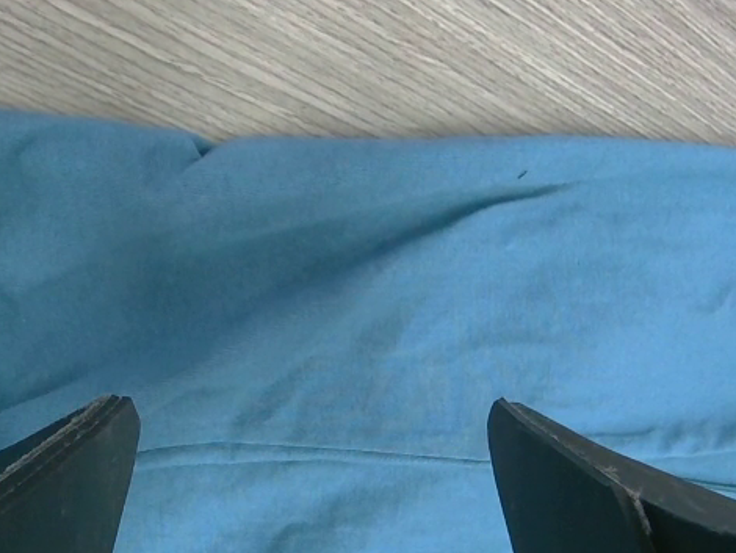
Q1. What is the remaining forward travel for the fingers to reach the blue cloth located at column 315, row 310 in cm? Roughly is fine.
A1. 5

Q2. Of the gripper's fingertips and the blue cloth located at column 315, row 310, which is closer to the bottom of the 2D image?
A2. the gripper's fingertips

